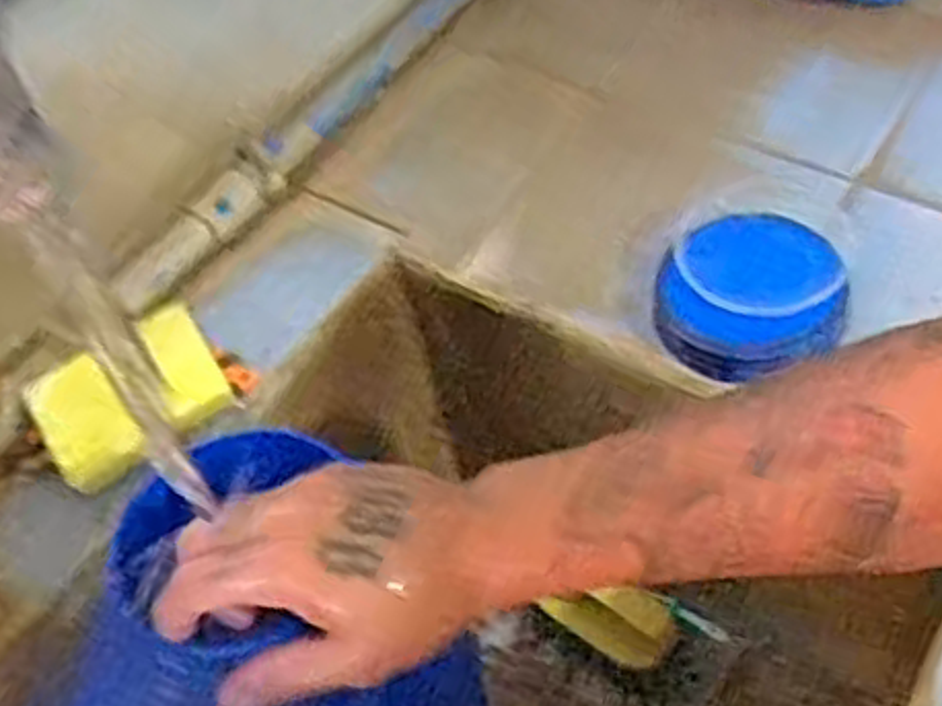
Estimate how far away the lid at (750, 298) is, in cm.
74.1
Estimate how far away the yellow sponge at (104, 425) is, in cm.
68.4
